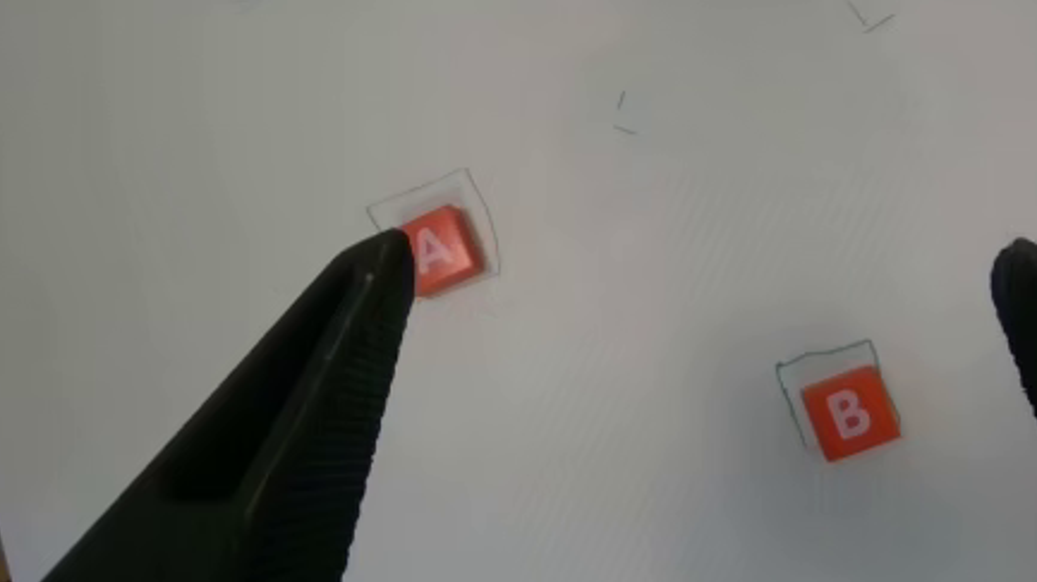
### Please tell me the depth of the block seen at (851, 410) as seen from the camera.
Close to 297 millimetres.

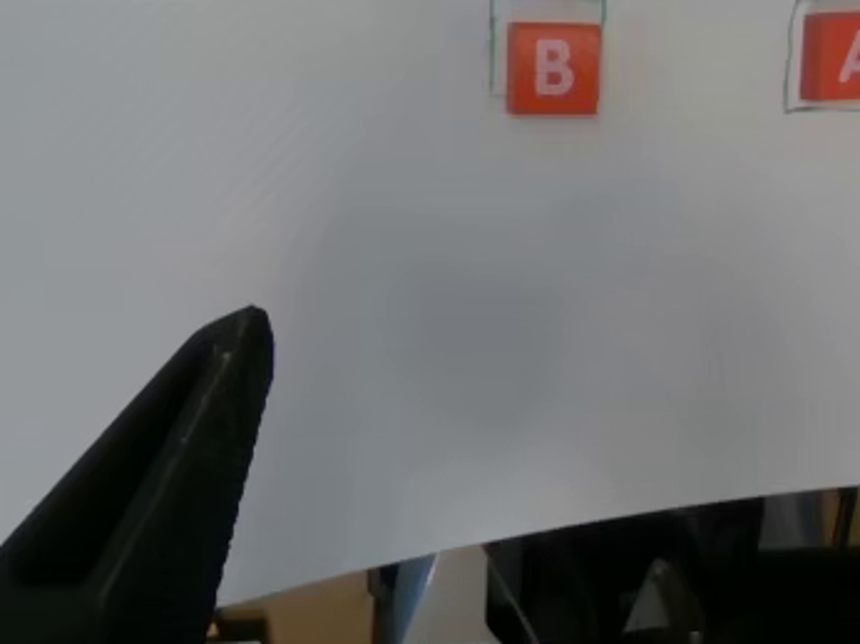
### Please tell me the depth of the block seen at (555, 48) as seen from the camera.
Close to 266 millimetres.

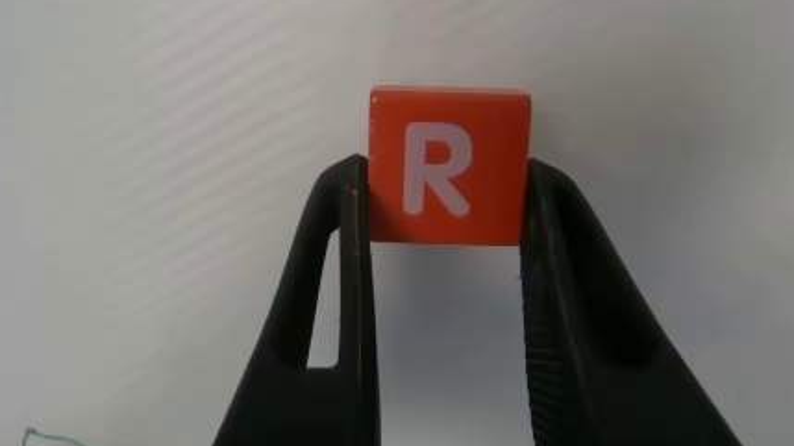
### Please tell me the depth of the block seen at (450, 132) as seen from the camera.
Close to 114 millimetres.

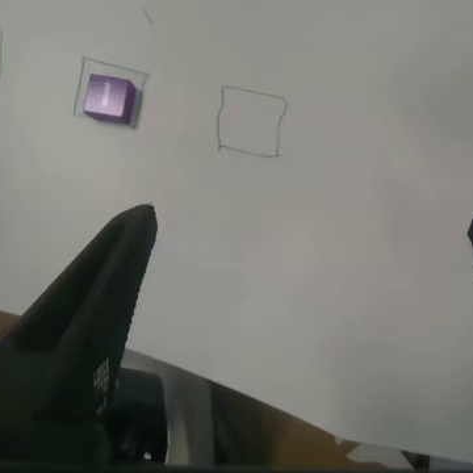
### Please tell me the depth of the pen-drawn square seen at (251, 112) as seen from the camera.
Close to 328 millimetres.

